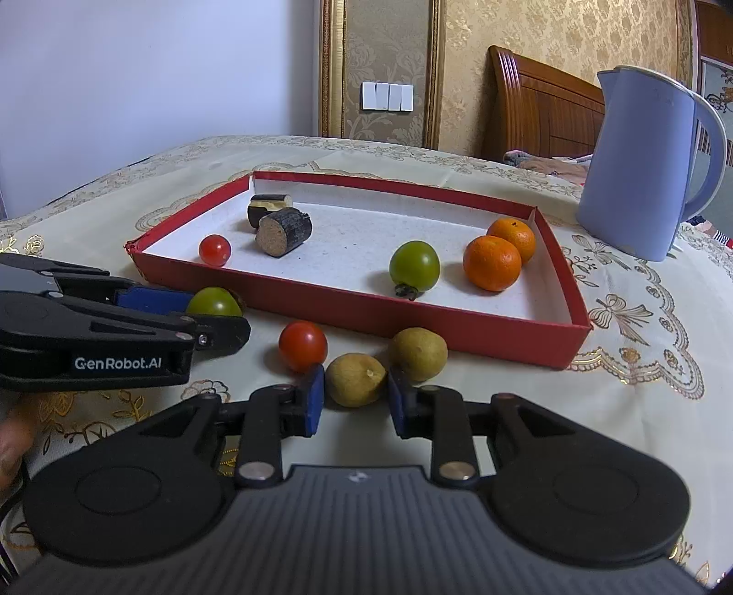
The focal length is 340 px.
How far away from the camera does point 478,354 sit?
18.3 cm

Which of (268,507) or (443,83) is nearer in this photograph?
(268,507)

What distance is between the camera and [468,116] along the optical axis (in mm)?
1099

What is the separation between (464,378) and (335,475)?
0.131 metres

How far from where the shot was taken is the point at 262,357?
0.595 ft

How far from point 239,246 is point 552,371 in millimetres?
259

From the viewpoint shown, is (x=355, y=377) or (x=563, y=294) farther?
(x=563, y=294)

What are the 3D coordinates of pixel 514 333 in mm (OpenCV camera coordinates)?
(84, 23, 167)

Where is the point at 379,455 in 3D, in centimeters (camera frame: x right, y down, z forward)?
(0.9, 7.1, 13.5)

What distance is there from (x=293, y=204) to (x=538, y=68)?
127.8 cm

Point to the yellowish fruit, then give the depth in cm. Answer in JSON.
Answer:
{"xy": [354, 380], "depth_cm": 13.7}

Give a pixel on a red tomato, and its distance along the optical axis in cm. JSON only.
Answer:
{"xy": [302, 345], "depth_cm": 16.4}

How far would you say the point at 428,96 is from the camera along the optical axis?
98.2 cm

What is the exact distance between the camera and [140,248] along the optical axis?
0.233 m

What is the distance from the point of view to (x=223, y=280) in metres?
0.203

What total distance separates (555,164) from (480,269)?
3.543ft

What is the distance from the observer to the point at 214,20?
0.713 m

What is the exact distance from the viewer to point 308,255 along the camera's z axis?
0.274 meters

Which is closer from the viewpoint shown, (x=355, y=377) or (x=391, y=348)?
(x=355, y=377)
